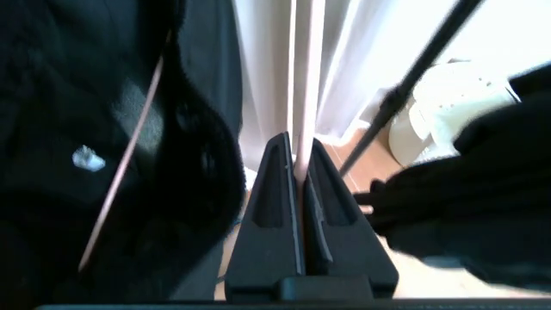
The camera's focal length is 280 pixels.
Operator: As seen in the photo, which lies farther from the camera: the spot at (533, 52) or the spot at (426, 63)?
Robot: The spot at (533, 52).
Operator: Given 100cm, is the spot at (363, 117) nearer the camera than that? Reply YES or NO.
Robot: NO.
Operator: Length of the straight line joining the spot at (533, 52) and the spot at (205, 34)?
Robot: 144.6cm.
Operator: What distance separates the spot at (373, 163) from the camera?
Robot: 127.0cm.
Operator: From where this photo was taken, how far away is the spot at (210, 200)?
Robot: 21.8cm.
